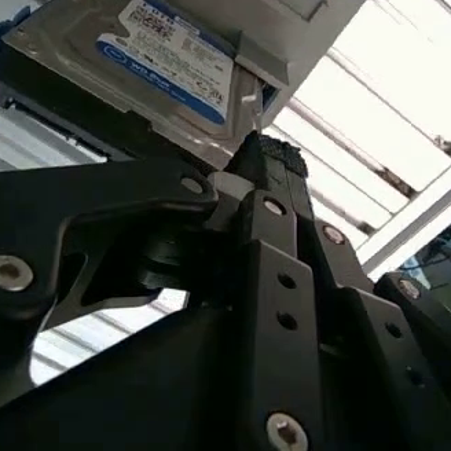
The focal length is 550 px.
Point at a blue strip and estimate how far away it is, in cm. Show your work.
Location: (105, 48)
Opposite edges: (96, 42), (223, 121)
Size in the image = √((223 − 96)² + (121 − 42)²) = 150 px
Real size ≈ 5.8 cm
Depth = focal length × real size / size in the image = 550 × 5.8 / 150 = 21.3 cm
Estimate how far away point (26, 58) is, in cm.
17.4
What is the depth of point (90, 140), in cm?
19.0
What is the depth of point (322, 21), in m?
0.307
